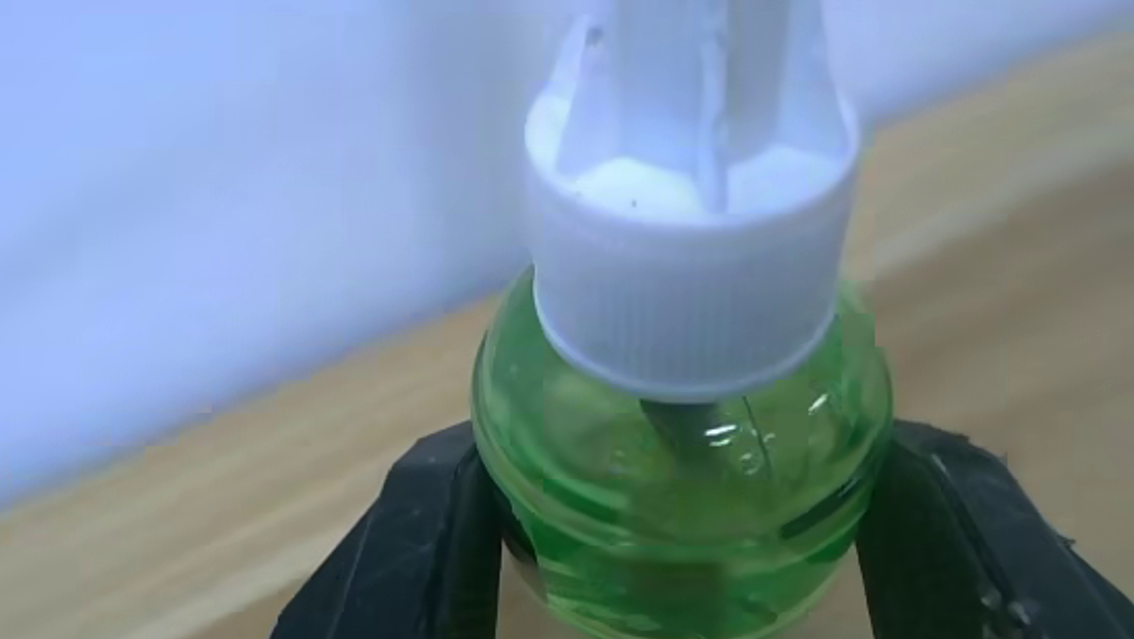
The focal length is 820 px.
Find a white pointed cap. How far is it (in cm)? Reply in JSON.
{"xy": [695, 131], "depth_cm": 5.6}
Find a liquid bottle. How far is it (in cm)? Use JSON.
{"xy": [681, 389], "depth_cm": 6.5}
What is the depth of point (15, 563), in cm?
15.2
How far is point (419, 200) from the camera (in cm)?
20.3
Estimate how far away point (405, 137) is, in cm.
19.2
